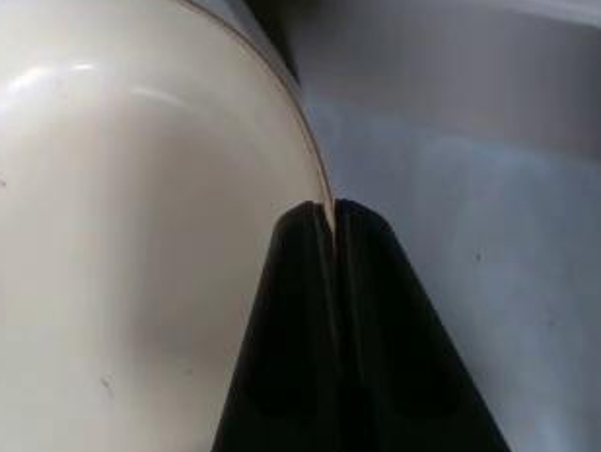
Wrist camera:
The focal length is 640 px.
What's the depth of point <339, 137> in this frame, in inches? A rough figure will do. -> 32 inches
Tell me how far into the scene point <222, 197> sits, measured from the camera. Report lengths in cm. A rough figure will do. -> 17 centimeters
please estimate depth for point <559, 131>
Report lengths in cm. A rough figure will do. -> 69 centimeters
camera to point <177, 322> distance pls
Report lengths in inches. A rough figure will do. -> 7 inches
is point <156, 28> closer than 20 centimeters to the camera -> yes
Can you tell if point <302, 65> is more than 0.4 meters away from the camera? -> yes
